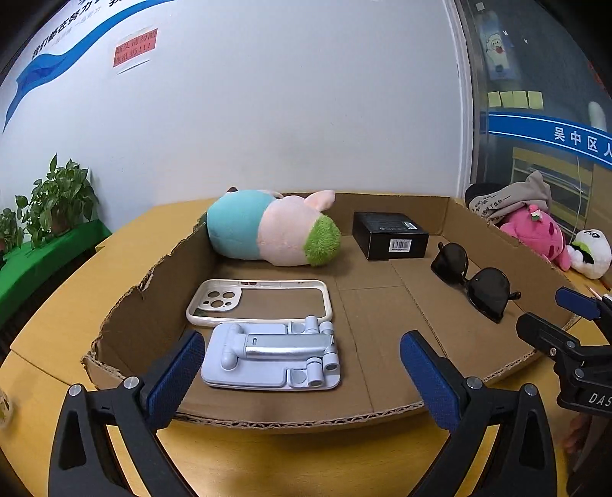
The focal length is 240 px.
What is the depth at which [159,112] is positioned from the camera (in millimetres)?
627

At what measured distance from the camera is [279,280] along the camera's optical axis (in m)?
0.277

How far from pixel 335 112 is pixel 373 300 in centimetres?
73.0

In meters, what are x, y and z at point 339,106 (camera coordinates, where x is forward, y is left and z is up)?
(0.694, -0.129, 0.560)

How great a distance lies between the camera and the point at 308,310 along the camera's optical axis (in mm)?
243

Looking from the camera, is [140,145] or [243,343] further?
[140,145]

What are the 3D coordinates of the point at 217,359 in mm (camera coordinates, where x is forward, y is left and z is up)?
(163, 66, -74)

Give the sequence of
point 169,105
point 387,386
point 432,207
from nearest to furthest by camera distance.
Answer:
point 387,386 < point 432,207 < point 169,105

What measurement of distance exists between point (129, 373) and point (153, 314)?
0.060 metres

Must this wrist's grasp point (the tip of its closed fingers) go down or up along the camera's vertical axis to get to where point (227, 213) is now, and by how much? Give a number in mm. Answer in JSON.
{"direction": "up", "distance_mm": 99}

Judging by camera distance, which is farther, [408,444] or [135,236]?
[135,236]

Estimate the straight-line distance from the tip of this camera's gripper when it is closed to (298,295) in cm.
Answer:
13.5

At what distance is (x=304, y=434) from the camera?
0.433 feet

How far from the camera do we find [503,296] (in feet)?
0.624

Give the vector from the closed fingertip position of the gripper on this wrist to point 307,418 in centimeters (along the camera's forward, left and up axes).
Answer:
(0.8, -0.3, -7.3)

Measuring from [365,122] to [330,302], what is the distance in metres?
0.761

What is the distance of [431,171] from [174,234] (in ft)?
3.152

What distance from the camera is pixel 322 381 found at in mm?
149

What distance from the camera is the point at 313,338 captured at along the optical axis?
0.174m

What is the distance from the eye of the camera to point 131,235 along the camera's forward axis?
0.501 m

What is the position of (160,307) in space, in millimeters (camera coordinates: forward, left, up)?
(180, 128, -40)

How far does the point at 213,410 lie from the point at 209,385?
21mm

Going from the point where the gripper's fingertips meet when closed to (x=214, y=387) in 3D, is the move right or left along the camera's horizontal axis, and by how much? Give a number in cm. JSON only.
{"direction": "left", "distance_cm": 6.9}

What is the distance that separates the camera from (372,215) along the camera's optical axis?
1.244 ft

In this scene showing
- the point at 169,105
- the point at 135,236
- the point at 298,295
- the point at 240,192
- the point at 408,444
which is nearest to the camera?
the point at 408,444

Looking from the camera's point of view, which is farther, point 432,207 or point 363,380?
point 432,207

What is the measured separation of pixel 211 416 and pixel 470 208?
0.835m
